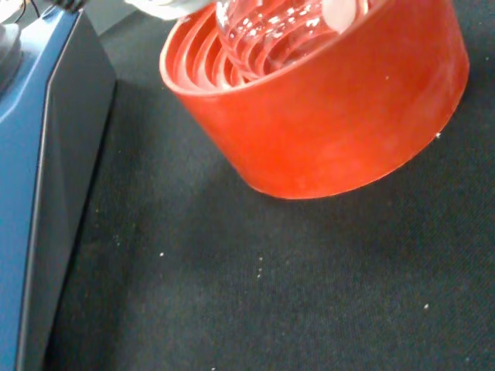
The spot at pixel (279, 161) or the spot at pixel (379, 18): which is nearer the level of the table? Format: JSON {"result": "spot at pixel (279, 161)"}
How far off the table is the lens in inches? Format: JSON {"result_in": 4.3}
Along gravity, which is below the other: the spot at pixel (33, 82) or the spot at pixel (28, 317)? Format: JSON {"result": "spot at pixel (28, 317)"}
